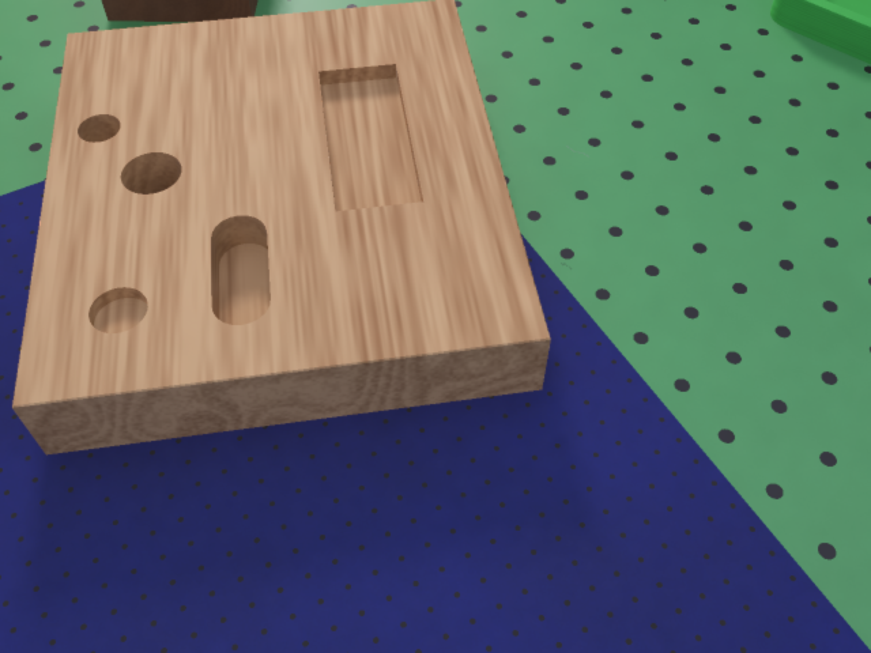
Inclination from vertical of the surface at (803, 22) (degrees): 0
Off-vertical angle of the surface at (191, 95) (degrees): 90
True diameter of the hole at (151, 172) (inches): 0.9
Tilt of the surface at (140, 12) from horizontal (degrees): 90
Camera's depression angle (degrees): 53
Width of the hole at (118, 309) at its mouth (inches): 0.8
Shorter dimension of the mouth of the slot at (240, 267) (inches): 0.8
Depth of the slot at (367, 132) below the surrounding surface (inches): 0.3
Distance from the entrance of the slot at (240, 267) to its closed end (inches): 0.6
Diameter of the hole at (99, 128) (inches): 0.7
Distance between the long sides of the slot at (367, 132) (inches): 1.4
